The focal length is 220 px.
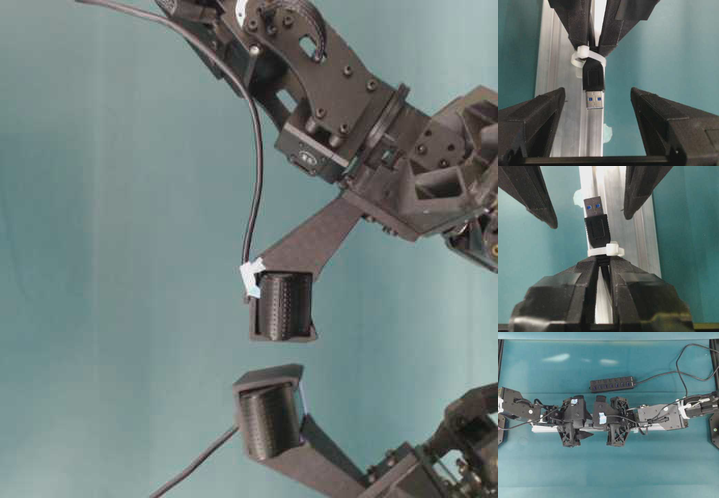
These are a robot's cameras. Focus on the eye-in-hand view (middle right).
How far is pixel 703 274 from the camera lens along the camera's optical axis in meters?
0.22

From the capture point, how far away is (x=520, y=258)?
0.21 metres

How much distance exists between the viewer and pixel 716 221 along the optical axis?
0.737 feet

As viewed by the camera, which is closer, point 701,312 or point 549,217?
point 549,217

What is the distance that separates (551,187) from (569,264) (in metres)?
0.08

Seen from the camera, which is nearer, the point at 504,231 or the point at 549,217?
the point at 549,217

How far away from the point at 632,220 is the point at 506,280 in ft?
0.42

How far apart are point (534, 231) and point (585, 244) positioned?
5.0cm

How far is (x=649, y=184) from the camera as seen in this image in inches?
4.05

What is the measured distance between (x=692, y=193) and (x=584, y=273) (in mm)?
168

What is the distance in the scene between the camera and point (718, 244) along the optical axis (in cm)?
22.4

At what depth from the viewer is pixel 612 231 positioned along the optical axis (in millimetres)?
197

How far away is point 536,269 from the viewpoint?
0.696ft

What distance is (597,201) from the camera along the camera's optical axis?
15.4 cm

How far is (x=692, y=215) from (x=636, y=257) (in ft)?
0.25

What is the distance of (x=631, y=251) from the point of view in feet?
0.65

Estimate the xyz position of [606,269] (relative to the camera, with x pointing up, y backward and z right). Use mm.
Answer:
(-12, -162, 0)

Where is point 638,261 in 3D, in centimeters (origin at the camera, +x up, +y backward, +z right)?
(-0.8, -19.6, 2.7)

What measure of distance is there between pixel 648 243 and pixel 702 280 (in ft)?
0.23

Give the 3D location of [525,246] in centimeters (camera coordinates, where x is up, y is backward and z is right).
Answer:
(0.5, -21.3, -7.7)
